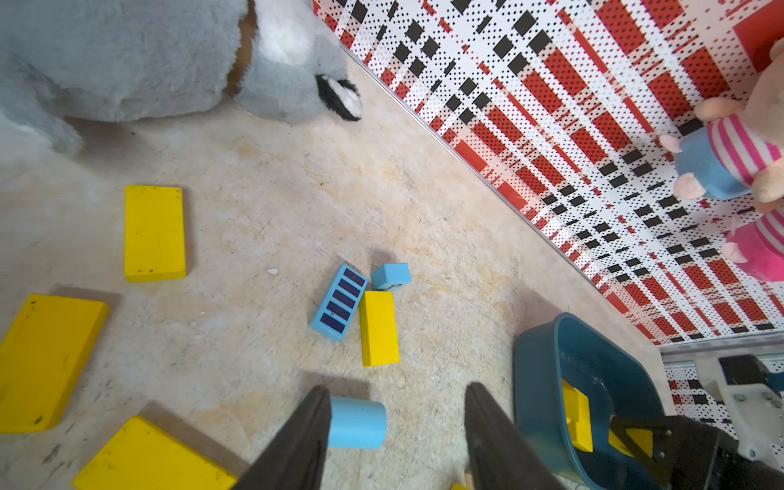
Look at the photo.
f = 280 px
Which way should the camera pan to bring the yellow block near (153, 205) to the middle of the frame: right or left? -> left
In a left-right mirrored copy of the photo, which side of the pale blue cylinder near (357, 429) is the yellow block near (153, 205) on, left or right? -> right
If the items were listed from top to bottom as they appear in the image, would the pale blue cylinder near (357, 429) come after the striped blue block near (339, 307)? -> yes
